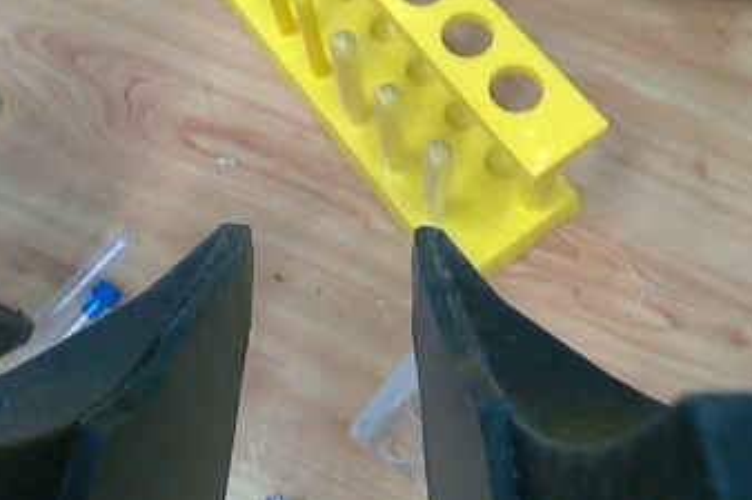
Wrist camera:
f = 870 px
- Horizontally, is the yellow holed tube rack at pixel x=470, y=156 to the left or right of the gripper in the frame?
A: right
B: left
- A
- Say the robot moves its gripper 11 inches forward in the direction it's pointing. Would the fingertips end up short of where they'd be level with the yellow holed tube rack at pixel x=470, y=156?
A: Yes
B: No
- B
